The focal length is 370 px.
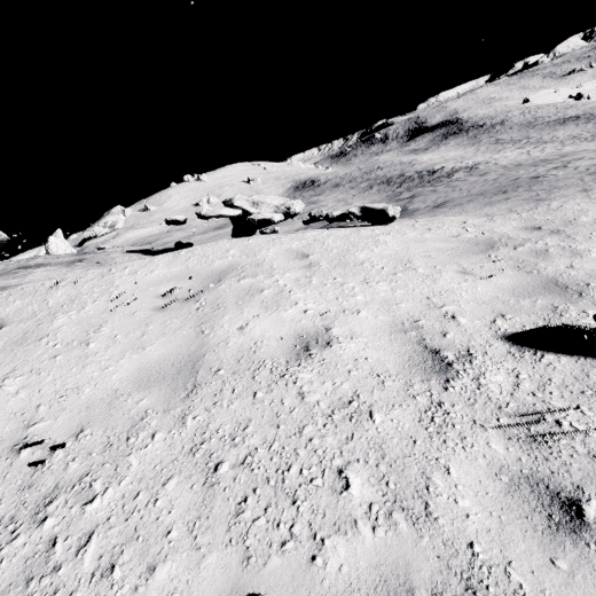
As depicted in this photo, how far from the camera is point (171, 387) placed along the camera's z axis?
129 inches

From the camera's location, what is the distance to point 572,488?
206 centimetres

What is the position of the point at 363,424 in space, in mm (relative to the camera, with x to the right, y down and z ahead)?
(463, 894, 2587)

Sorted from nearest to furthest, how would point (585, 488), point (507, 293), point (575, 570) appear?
point (575, 570), point (585, 488), point (507, 293)

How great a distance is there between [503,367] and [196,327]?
3034 mm

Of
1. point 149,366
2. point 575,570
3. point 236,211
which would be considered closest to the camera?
point 575,570

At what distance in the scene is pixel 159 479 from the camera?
2.50m

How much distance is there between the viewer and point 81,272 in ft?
24.2

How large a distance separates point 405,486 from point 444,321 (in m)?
2.08

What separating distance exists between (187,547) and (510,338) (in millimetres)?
3210

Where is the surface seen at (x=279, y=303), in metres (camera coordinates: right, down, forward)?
(-0.22, 0.06, 4.20)

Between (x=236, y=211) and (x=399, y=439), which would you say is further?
(x=236, y=211)

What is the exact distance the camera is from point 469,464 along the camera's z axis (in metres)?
2.29

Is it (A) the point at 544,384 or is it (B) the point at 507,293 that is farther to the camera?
(B) the point at 507,293

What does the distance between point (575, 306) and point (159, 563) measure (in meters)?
4.32

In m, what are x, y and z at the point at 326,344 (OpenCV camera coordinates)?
(0.26, 0.44, 3.47)

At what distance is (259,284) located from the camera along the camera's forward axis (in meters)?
4.65

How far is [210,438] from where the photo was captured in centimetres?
270

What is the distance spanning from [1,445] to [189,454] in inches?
72.6

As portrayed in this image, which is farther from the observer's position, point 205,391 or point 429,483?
point 205,391

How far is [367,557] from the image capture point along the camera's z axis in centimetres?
183

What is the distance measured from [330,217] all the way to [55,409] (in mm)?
6199

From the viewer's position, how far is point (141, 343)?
404cm
